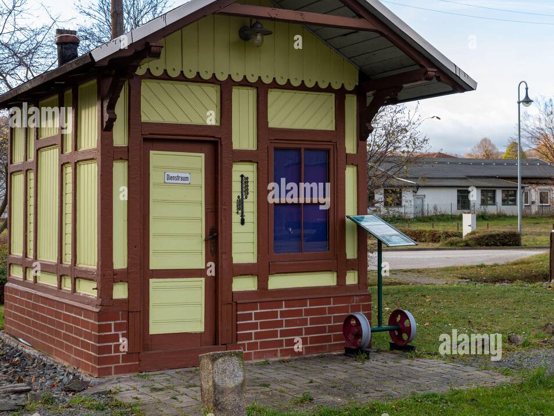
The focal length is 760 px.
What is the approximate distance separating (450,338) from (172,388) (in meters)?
4.56

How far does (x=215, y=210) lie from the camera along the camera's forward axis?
9.09 m

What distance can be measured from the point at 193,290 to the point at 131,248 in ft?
3.01

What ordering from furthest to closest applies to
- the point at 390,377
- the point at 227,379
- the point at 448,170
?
the point at 448,170 > the point at 390,377 > the point at 227,379

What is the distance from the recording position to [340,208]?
32.1ft

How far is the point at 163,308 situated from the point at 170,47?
2972 millimetres

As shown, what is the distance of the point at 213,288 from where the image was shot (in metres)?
9.03

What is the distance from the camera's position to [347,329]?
372 inches

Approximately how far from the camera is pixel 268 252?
9.26 meters

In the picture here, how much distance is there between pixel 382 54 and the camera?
9641 mm

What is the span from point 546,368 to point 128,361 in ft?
14.7

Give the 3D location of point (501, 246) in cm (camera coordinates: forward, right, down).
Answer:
(3519, 1045, 181)

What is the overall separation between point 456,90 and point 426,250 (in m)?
24.9

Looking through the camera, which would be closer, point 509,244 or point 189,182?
point 189,182

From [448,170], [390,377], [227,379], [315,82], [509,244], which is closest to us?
[227,379]

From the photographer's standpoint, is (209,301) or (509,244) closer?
(209,301)

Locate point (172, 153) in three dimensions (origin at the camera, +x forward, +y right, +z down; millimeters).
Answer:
(8855, -1205, -623)

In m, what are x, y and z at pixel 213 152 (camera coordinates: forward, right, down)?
(9.10, -0.75, -0.65)

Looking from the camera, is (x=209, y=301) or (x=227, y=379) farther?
(x=209, y=301)

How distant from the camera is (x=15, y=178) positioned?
11698mm

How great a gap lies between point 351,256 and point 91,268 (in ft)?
10.8

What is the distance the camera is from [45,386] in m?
8.34

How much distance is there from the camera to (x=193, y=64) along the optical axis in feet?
29.3
